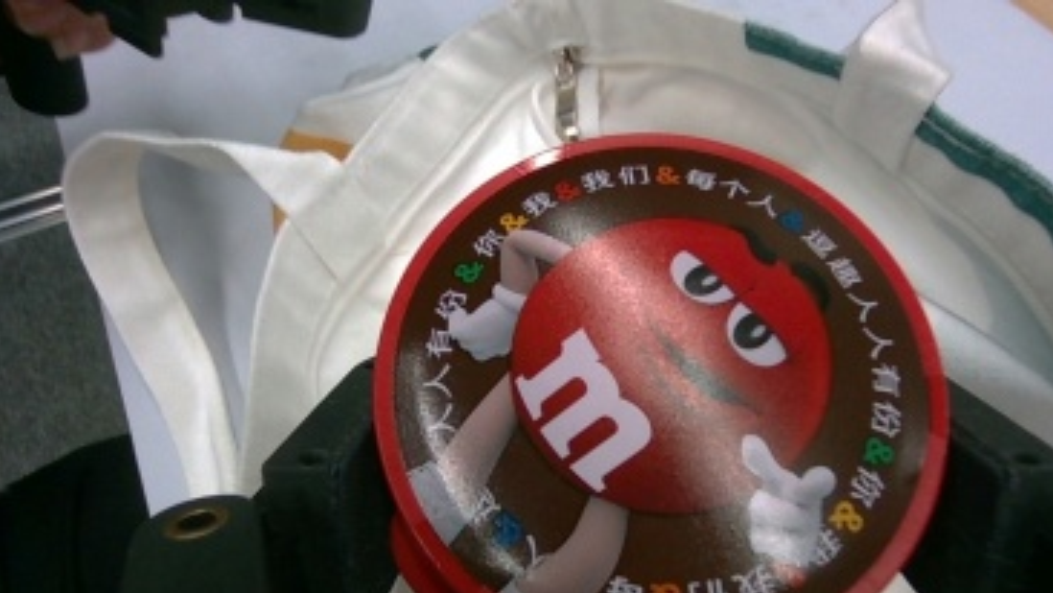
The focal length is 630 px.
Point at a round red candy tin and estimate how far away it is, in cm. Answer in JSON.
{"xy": [663, 407], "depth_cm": 7.5}
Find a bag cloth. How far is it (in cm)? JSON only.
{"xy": [430, 122], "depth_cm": 21.7}
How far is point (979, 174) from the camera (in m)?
0.150
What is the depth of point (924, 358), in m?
0.076
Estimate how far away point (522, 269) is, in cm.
8.1
